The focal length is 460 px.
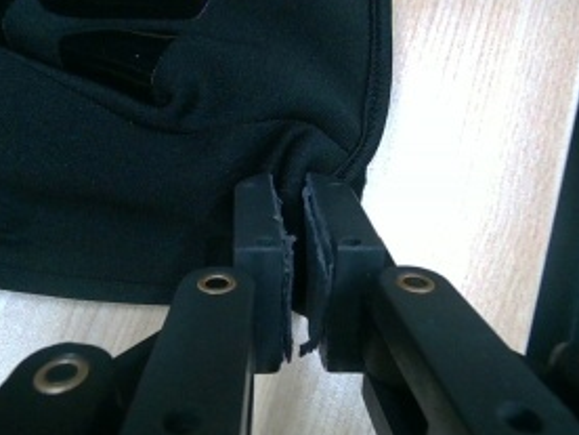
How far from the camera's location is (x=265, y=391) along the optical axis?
0.372 ft

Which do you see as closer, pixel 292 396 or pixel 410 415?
pixel 410 415

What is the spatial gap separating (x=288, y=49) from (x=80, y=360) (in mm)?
93

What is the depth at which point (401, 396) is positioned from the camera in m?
0.08

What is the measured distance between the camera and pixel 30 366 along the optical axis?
0.06 meters

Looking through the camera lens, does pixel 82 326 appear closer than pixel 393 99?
Yes

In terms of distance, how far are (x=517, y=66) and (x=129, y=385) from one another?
138mm

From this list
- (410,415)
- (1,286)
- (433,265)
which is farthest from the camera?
(433,265)

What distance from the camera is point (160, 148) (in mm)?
107

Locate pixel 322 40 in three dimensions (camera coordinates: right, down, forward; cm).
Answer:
(0.9, -4.8, 12.5)

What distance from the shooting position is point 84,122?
0.10 m

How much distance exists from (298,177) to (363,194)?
22mm

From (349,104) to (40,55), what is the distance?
77 millimetres

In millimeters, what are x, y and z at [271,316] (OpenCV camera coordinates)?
(-4, 19, 86)

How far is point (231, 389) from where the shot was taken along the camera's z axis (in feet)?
0.18

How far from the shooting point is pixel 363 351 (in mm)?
87

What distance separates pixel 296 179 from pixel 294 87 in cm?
2.3

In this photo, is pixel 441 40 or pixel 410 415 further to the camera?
pixel 441 40

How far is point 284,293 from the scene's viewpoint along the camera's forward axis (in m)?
0.09

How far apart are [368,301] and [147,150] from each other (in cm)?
6.1

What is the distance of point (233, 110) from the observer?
0.11 meters

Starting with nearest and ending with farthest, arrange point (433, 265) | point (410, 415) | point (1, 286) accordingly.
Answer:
point (410, 415) < point (1, 286) < point (433, 265)

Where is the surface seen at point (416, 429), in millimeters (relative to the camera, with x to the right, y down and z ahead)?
(20, 33, 72)
